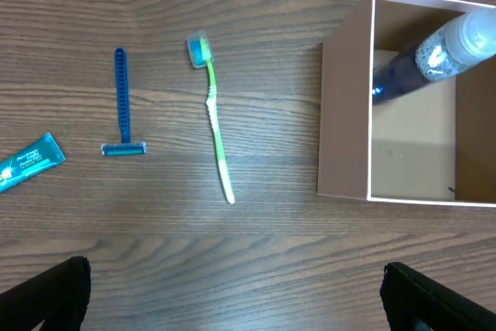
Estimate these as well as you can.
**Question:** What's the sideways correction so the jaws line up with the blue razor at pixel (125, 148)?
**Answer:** 4.5 inches to the left

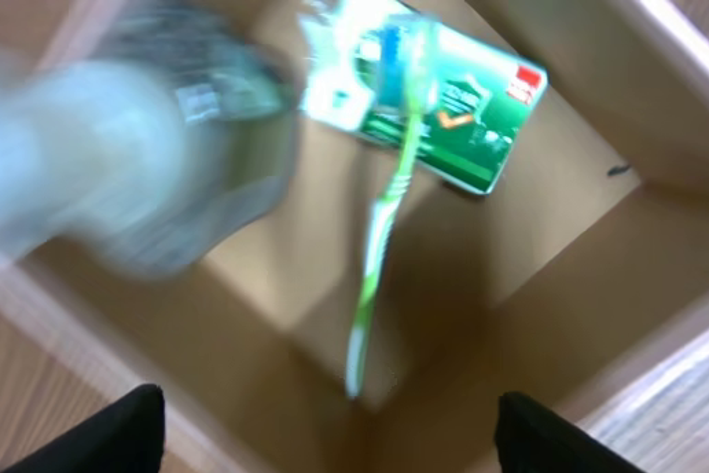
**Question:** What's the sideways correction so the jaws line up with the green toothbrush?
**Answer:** 1.2 inches to the right

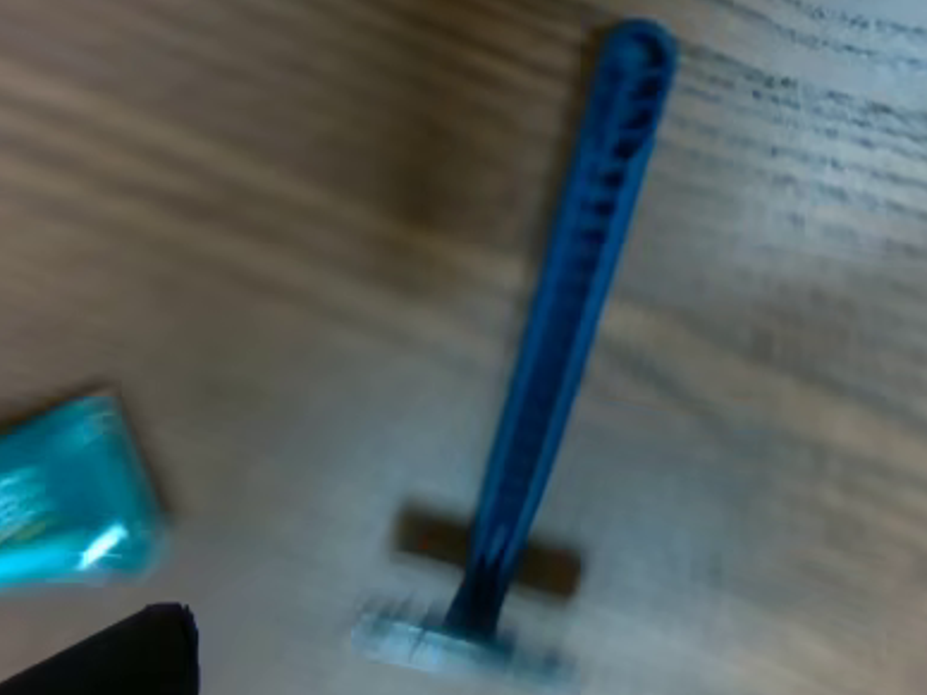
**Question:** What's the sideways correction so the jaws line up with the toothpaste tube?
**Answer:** 4.1 inches to the left

